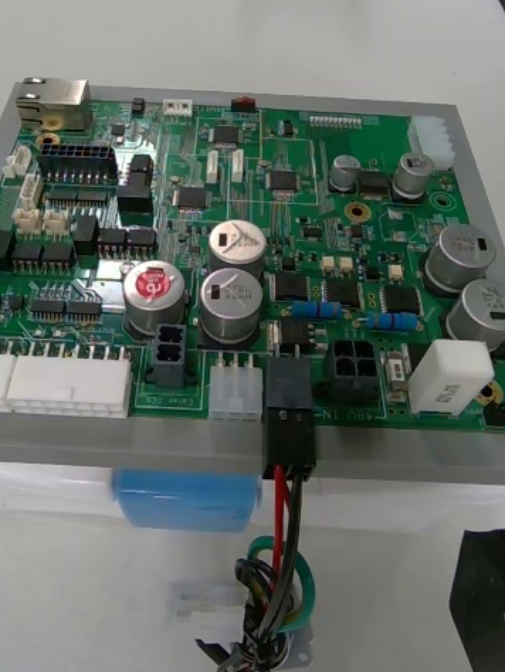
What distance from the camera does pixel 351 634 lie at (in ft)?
0.89

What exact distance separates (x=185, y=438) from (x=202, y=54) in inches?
18.41

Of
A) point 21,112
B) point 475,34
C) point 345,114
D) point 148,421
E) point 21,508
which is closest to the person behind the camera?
point 148,421

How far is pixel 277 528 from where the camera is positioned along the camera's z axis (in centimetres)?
14.5

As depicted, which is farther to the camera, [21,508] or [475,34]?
[475,34]

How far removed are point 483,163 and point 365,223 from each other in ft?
1.02

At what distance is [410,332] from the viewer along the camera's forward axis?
0.570ft

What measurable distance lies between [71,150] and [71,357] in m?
0.09

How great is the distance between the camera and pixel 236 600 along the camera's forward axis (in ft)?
0.51

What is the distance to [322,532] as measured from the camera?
11.63 inches

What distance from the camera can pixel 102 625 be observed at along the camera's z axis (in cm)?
26.6

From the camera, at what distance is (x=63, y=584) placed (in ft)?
0.90

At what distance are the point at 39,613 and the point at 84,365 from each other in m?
0.18

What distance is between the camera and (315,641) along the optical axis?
0.882ft

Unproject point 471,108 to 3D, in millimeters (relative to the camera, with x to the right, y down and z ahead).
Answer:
(196, -204, 492)

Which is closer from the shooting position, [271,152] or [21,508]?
[271,152]

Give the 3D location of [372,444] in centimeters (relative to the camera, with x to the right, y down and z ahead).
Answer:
(3.2, 2.9, 15.5)

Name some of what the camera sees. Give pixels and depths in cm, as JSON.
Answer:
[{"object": "board", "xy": [246, 264], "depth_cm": 16.4}]
